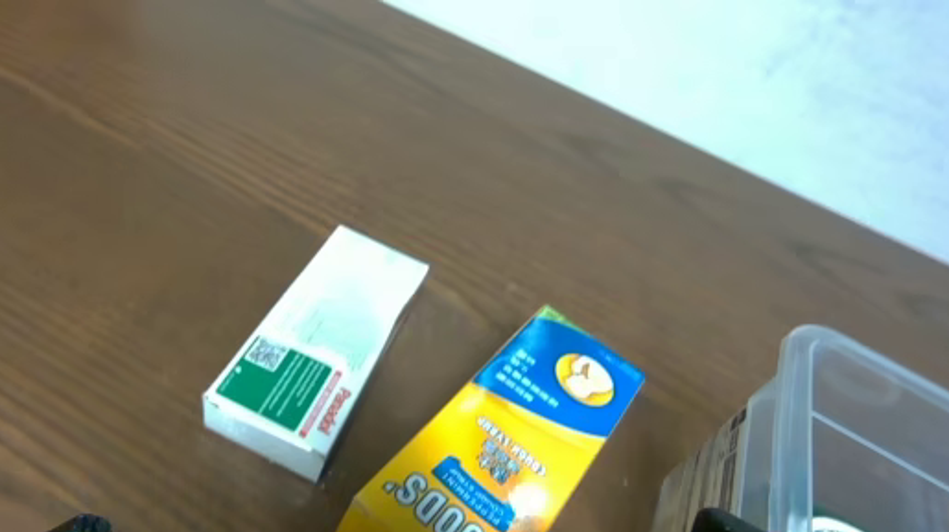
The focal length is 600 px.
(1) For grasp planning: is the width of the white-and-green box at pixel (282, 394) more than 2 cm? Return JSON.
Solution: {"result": true}
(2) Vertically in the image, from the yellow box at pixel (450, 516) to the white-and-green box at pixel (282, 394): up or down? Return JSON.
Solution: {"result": "up"}
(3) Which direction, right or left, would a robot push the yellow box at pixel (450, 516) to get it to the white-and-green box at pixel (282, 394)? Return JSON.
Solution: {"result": "left"}
